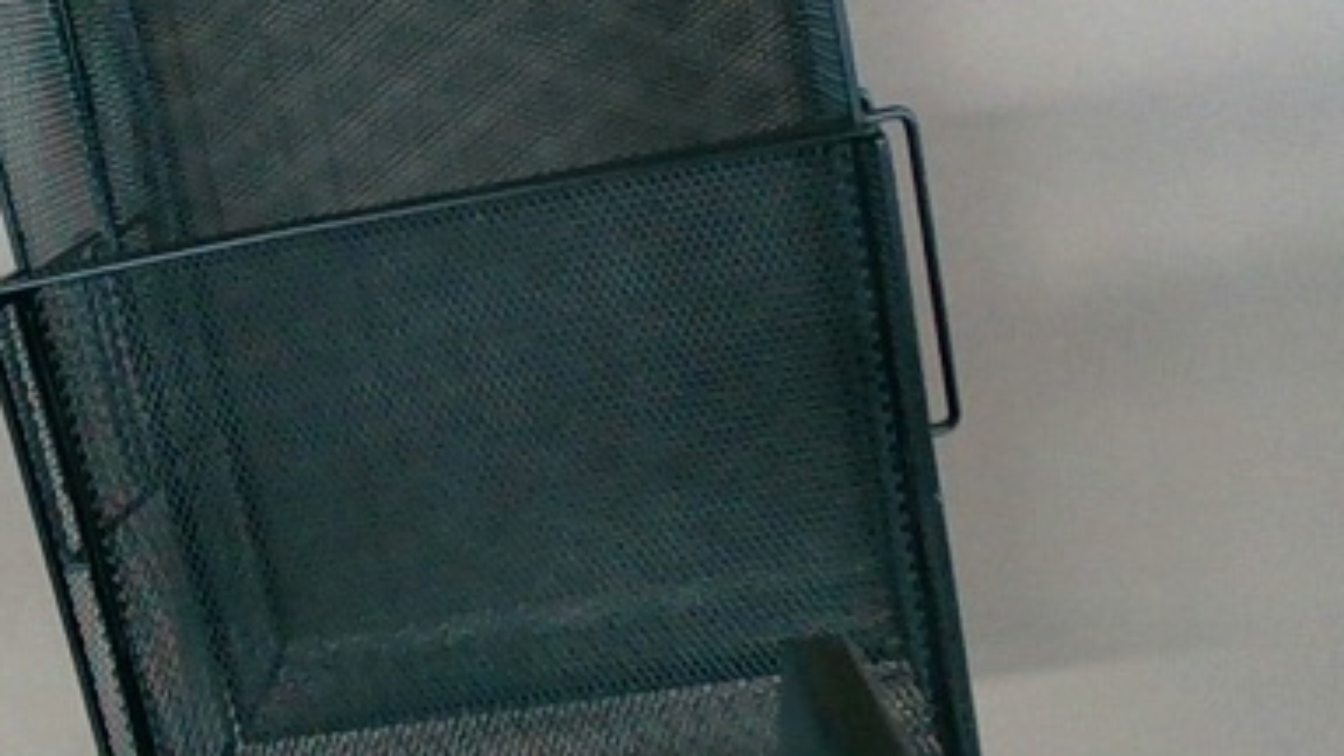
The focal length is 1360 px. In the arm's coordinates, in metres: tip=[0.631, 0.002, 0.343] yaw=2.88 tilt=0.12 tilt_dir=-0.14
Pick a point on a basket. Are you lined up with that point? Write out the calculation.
Basket: pixel (477, 313)
Spot straight below the gripper: (552, 217)
Error right in the picture ≈ -0.028 m
Error up in the picture ≈ -0.037 m
Picture right, in the arm's axes = (cos(yaw), sin(yaw)) = (cos(2.88), sin(2.88)) = (-0.966, 0.259)
Picture up, in the arm's axes = (-sin(yaw), cos(yaw)) = (-0.259, -0.966)
Move = error right · picture right + error up · picture up = -0.028 · (-0.966, 0.259) + (-0.037) · (-0.259, -0.966) = (0.037, 0.028) m
Target = tip + move = (0.631, 0.002) + (0.037, 0.028) = (0.668, 0.030) m
Length of the move = √(0.037² + 0.028²) = 0.046 m
Lined up (within 0.02 m)? 0.046 ≥ 0.02, so no
